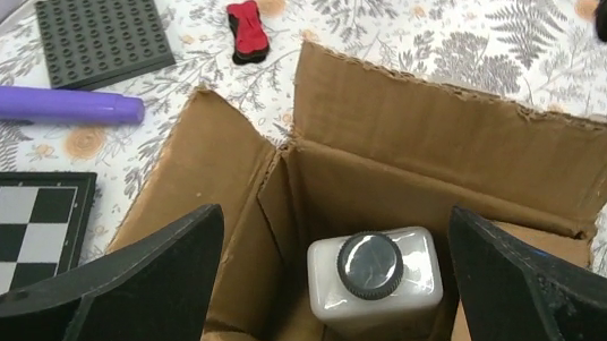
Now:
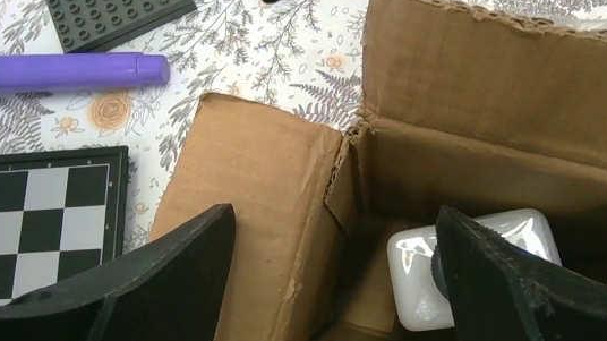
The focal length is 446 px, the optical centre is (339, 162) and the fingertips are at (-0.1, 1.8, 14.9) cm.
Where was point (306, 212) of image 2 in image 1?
[245, 201]
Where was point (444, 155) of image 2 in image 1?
[351, 172]
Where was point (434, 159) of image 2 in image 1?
[345, 175]
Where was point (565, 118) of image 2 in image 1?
[429, 143]
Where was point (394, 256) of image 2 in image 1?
[311, 259]
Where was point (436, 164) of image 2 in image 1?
[347, 181]
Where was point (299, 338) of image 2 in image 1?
[227, 311]
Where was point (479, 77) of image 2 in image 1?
[370, 111]
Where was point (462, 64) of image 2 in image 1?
[358, 100]
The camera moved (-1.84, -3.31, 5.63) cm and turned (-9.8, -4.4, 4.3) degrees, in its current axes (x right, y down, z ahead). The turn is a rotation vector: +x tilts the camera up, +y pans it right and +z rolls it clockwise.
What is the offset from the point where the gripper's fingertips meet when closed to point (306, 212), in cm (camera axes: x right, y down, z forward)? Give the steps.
Match in image 1: (245, 201)
Lens distortion: small
Without the rotation = (245, 201) rotated by (9.8, 4.4, -4.3) degrees = (281, 130)
Shift in y = 130 - 212 = -82 px
Pixels from centre = 130 - 162 = -32 px
Depth = (focal length · move down - pixels from centre · move ahead) / shift = (446 · (-3.31) - (-32) · 5.63) / (-82) = (-1476.26 - (-180.16)) / (-82) = -1296.1 / (-82) = 15.8 cm
Right of the camera = (x - centre x) · depth / focal length = (306 - 339) · 15.8 / 446 = -1.2 cm
Down from the camera = (y - centre y) · depth / focal length = (212 - 162) · 15.8 / 446 = 1.8 cm
From the fingertips = (right, down, depth) - fingertips = (-1.2, 1.8, 15.8) - (-0.1, 1.8, 14.9) = (-1.1, 0.0, 0.9) cm
Between the fingers? maybe
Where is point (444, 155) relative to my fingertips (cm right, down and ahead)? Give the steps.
Match in image 1: (351, 172)
Lens distortion: small
Without the rotation = (351, 172) rotated by (9.8, 4.4, -4.3) degrees = (384, 93)
Shift in y = 93 - 155 = -62 px
Pixels from centre = 93 - 162 = -69 px
Depth = (focal length · move down - pixels from centre · move ahead) / shift = (446 · (-3.31) - (-69) · 5.63) / (-62) = (-1476.26 - (-388.47)) / (-62) = -1087.79 / (-62) = 17.5 cm
Right of the camera = (x - centre x) · depth / focal length = (444 - 339) · 17.5 / 446 = 4.1 cm
Down from the camera = (y - centre y) · depth / focal length = (155 - 162) · 17.5 / 446 = -0.3 cm
From the fingertips = (right, down, depth) - fingertips = (4.1, -0.3, 17.5) - (-0.1, 1.8, 14.9) = (4.2, -2.1, 2.6) cm
Between the fingers? no
